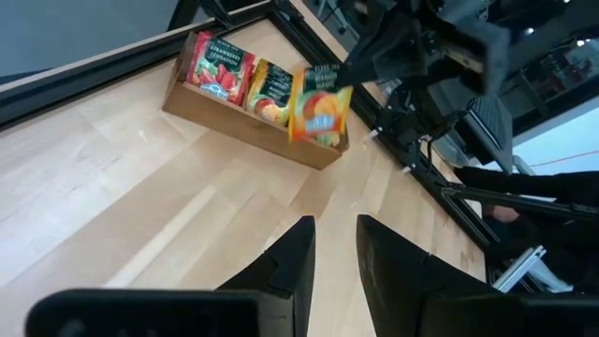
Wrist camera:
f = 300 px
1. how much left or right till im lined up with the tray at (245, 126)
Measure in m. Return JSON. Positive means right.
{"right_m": -0.083}
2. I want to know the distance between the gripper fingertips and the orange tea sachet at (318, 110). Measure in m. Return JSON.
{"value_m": 0.214}
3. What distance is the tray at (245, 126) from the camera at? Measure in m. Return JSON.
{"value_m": 0.383}
